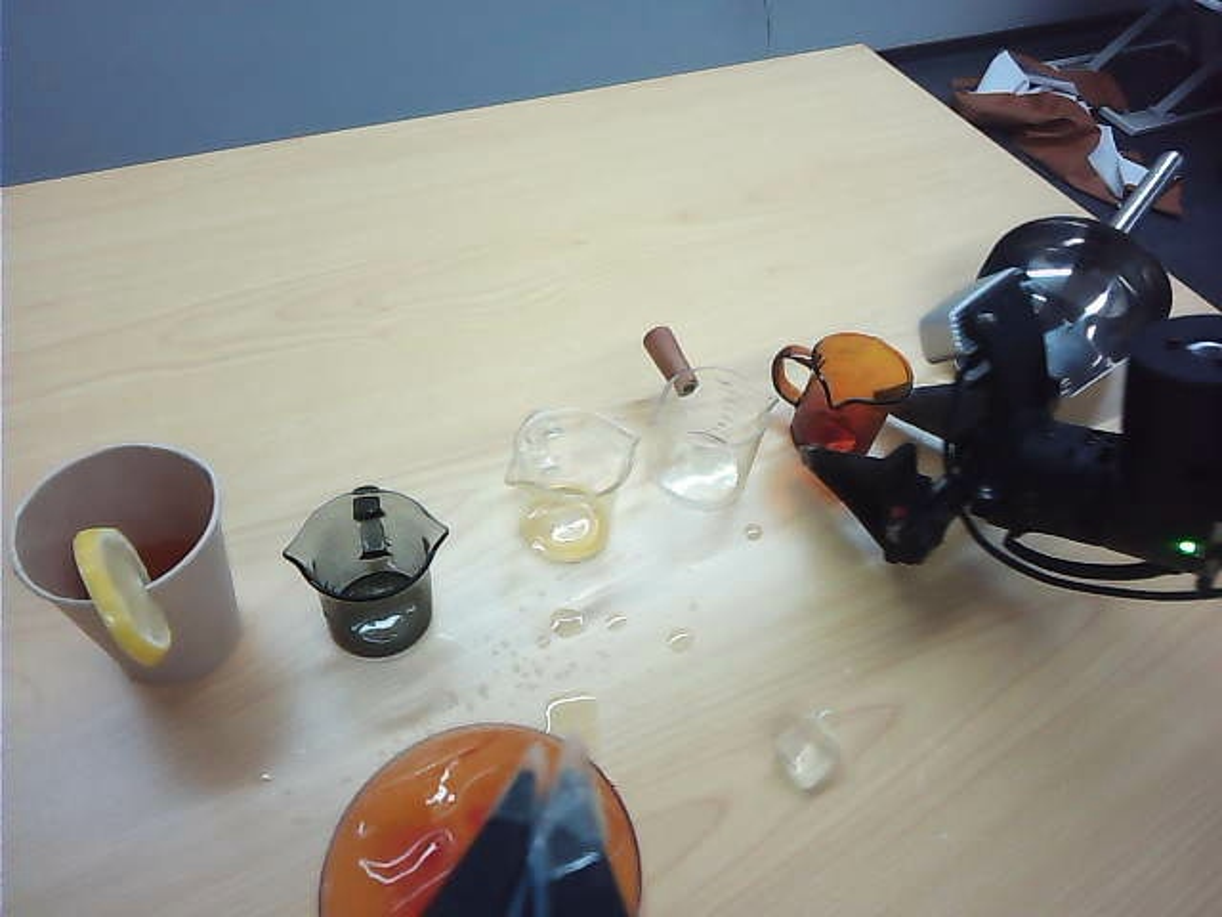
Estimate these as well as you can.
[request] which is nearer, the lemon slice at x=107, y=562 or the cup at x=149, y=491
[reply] That's the lemon slice.
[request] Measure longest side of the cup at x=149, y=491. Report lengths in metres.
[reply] Around 0.104 m long.
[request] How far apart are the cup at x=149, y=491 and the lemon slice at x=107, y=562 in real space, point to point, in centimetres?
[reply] ~8.2 cm
